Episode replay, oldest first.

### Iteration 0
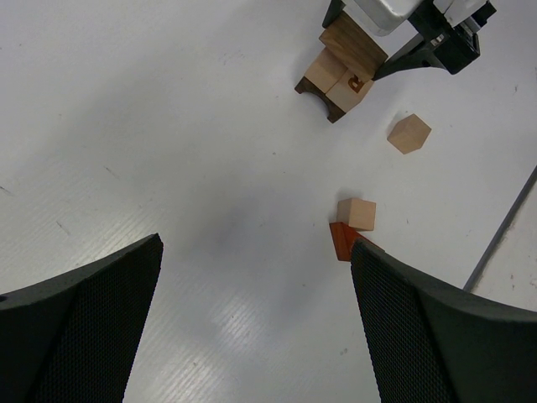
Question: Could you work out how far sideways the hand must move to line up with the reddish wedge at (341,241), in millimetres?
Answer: Right 82 millimeters.


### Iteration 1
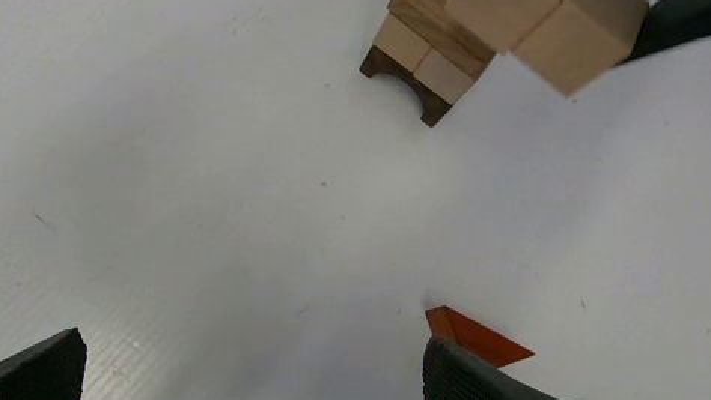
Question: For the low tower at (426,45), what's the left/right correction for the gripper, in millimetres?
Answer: Right 85 millimeters.

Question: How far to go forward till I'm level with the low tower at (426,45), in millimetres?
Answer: 214 millimeters.

